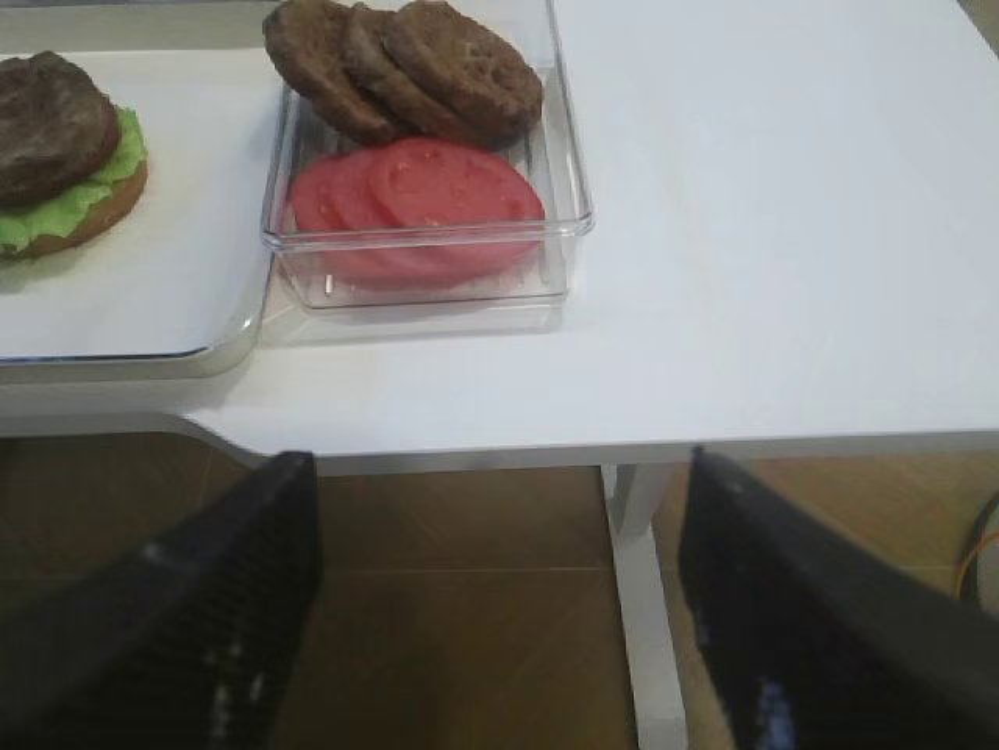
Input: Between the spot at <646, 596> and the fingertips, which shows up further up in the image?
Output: The fingertips.
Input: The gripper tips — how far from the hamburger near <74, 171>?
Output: 12.4 in.
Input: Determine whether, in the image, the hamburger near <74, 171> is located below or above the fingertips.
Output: Above.
